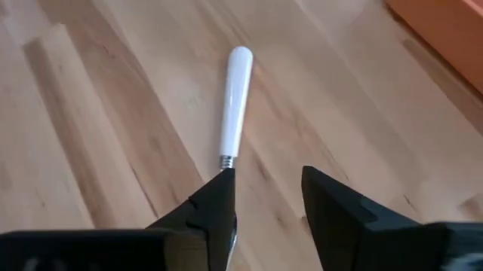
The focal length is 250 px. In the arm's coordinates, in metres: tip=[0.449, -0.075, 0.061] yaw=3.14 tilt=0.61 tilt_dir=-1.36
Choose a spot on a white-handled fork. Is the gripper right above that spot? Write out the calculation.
White-handled fork: pixel (233, 105)
Going straight down, the gripper lands at: (275, 184)
Offset right in the image ≈ -0.029 m
Offset up in the image ≈ 0.058 m
Image right, in the arm's axes = (cos(yaw), sin(yaw)) = (cos(3.14), sin(3.14)) = (-1.000, 0.002)
Image up, in the arm's axes = (-sin(yaw), cos(yaw)) = (-0.002, -1.000)
Move = offset right × image right + offset up × image up = -0.029 × (-1.000, 0.002) + 0.058 × (-0.002, -1.000) = (0.029, -0.058) m
Target = tip + move = (0.449, -0.075) + (0.029, -0.058) = (0.478, -0.133) m
Distance to move = √(0.029² + (-0.058)²) = 0.065 m
Lined up (within 0.02 m)? 0.065 ≥ 0.02, so no
